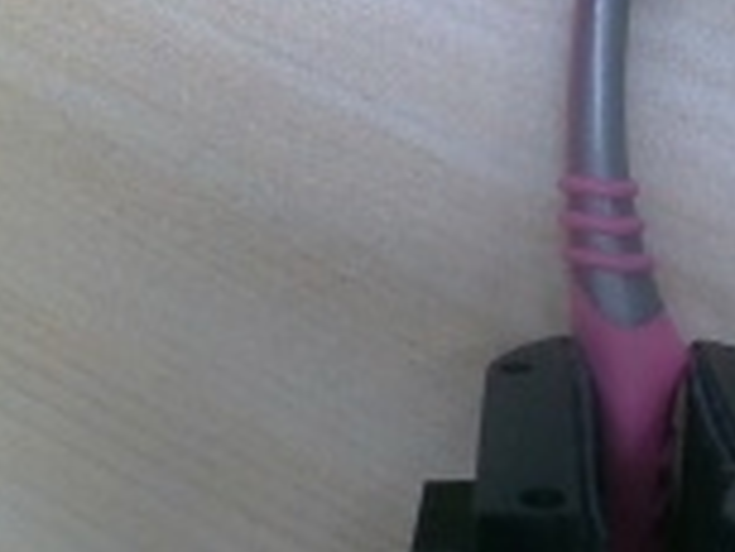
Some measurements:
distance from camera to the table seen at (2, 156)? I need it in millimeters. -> 120mm.
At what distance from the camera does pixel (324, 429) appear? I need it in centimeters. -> 11.5cm.
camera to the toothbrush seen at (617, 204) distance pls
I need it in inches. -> 3.9in.
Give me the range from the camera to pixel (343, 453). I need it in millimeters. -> 114mm.
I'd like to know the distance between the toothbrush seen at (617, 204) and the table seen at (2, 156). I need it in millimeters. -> 66mm.
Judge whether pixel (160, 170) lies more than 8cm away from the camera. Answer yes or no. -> Yes.
